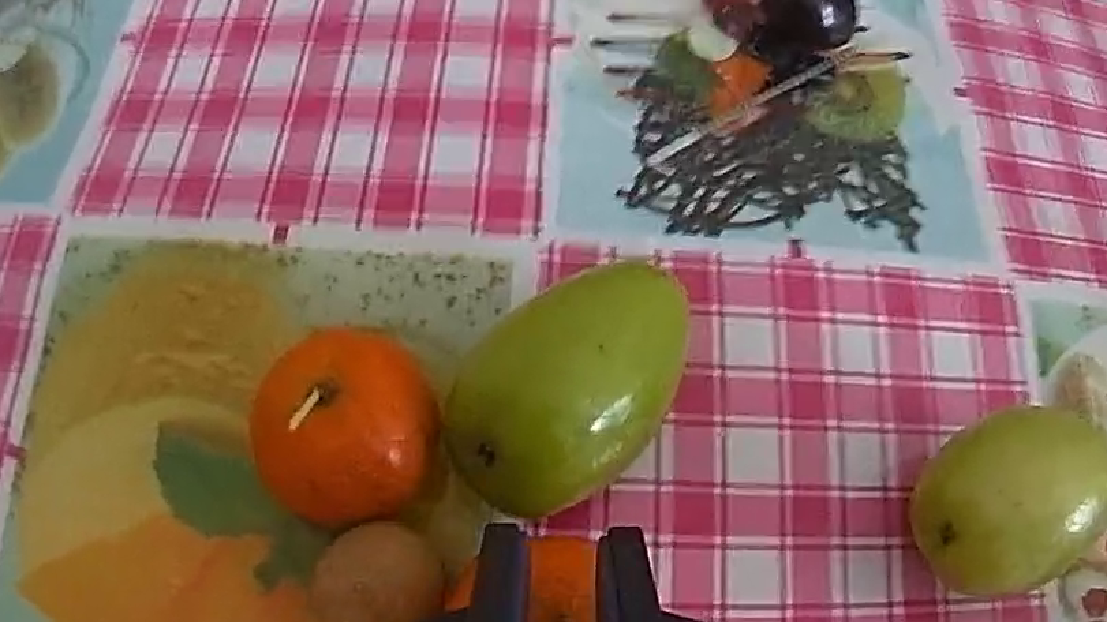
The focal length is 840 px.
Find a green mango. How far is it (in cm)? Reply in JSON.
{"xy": [572, 379], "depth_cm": 15.0}
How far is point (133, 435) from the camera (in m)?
0.173
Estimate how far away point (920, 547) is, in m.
0.158
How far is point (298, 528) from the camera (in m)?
0.168
